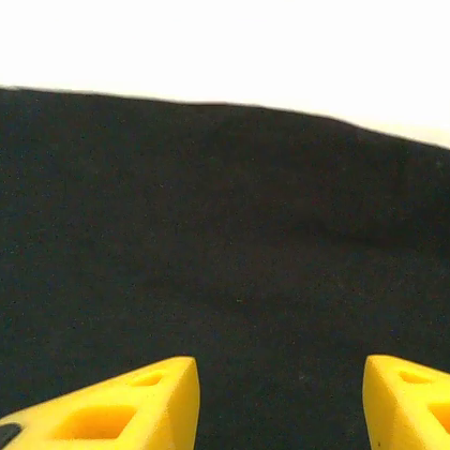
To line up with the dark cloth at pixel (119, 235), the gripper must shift left.
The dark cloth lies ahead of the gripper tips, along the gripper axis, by 10 centimeters.
